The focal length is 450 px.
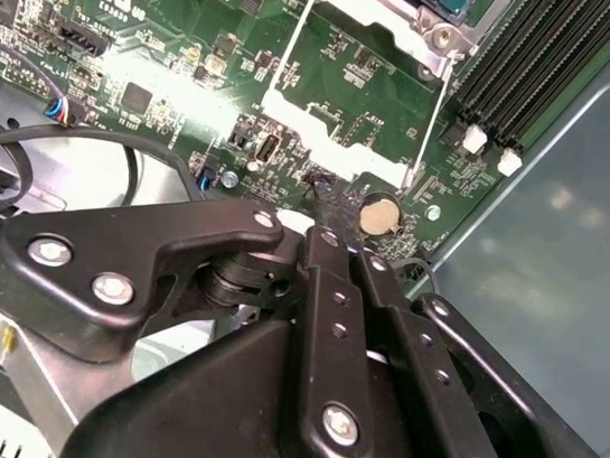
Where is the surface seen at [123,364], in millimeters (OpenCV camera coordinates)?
(-30, 22, 71)

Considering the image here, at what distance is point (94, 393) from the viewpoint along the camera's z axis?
64mm

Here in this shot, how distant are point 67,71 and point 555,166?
8.24 inches

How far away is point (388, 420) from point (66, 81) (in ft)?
0.604

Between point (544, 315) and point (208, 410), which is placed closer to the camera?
point (208, 410)

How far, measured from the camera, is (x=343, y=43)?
0.595 ft

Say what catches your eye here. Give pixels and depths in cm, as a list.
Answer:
- round coin battery (381, 213): 21.6 cm

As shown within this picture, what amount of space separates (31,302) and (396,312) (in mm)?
73

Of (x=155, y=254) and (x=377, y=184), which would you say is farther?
(x=377, y=184)

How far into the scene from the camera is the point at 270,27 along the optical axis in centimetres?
17.7

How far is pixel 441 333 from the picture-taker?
0.112m

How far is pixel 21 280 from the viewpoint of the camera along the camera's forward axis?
64mm

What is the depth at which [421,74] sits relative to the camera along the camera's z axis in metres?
0.187

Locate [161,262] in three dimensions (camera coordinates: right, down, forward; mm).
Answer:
(-28, 7, 86)

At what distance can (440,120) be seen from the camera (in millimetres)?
199

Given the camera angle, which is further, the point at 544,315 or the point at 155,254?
the point at 544,315

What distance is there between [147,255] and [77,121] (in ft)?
0.463

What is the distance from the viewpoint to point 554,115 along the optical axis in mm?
198
